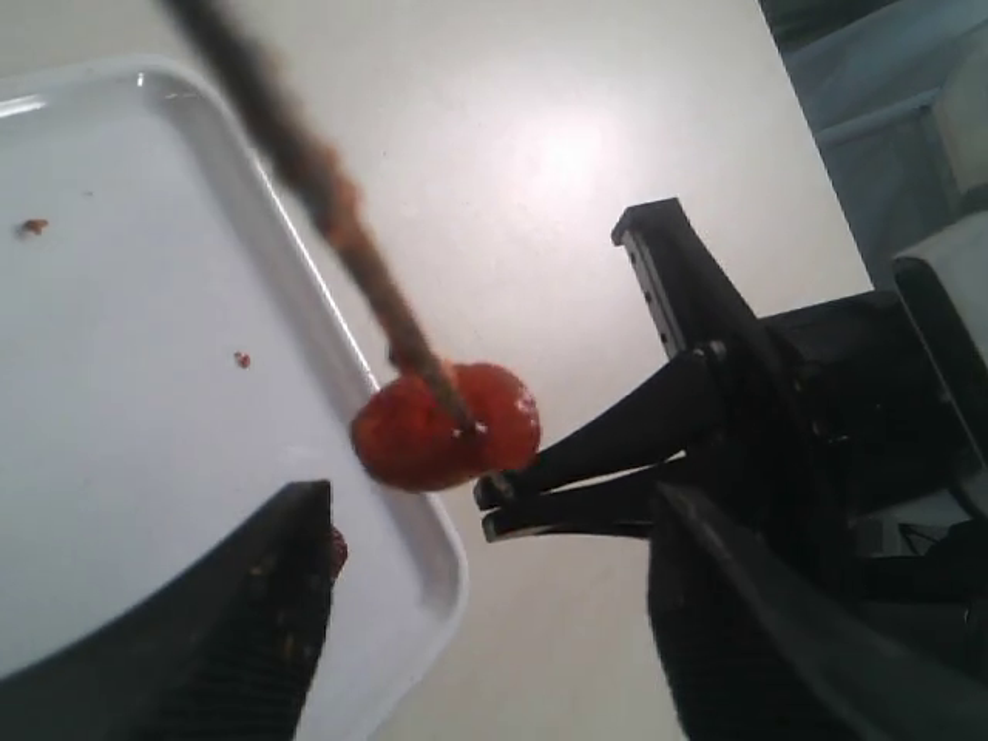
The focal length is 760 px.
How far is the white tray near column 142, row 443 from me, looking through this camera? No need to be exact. Depth: 0.26 m.
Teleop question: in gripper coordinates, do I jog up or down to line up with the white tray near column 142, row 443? Move the gripper down.
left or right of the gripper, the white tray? left
